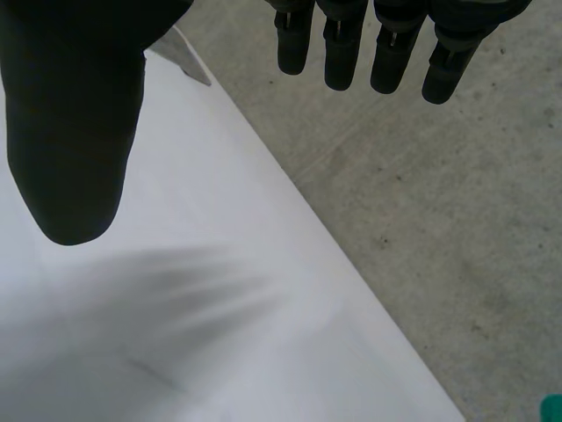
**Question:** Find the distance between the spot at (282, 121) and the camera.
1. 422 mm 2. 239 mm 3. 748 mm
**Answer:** 3. 748 mm

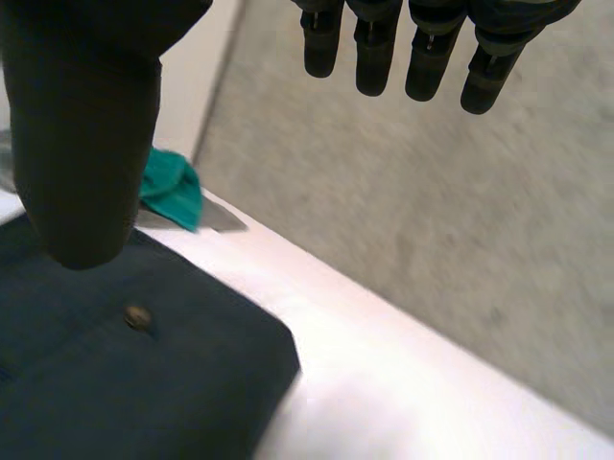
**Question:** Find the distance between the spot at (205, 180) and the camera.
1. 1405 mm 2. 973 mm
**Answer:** 2. 973 mm

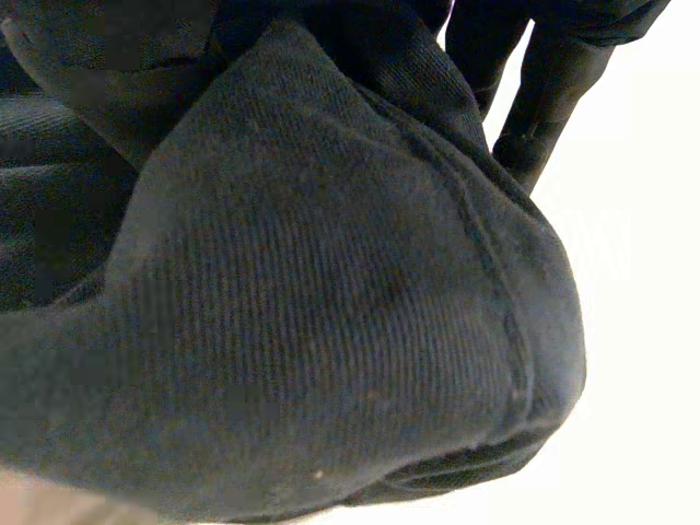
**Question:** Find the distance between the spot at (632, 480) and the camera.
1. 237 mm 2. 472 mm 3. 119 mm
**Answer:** 2. 472 mm

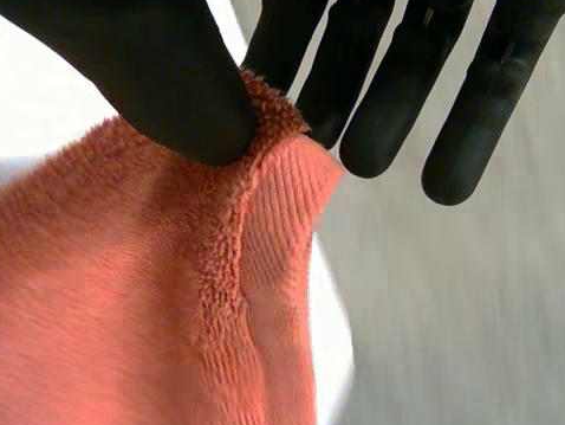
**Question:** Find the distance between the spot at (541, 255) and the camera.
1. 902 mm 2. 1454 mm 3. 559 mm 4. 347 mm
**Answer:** 3. 559 mm

